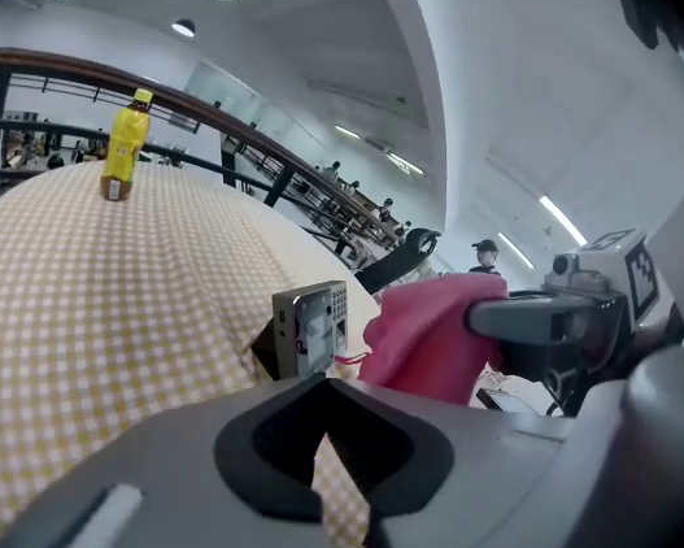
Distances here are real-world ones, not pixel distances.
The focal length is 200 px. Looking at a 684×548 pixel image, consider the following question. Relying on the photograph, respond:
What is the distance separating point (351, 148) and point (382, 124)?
1667 mm

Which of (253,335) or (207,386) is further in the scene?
(253,335)

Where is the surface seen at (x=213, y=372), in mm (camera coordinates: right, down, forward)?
(-154, 119, 192)

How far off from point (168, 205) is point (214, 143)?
205.68 inches

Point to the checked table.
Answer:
(65, 301)

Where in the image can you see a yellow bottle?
[126,144]

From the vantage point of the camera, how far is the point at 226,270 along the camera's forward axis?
331 mm

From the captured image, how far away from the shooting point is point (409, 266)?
1035 millimetres

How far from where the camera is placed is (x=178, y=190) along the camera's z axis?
0.412 m

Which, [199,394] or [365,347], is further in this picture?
[365,347]

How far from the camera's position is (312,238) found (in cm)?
83.7

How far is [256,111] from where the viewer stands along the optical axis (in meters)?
5.531

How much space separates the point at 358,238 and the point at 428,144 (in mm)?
4917

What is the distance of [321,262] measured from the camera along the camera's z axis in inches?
26.96

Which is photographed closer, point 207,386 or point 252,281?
point 207,386

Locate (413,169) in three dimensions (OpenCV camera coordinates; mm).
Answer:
(2391, -3457, 5993)

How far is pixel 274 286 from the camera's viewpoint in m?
0.400

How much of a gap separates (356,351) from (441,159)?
116.17 inches

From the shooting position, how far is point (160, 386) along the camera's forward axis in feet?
0.449
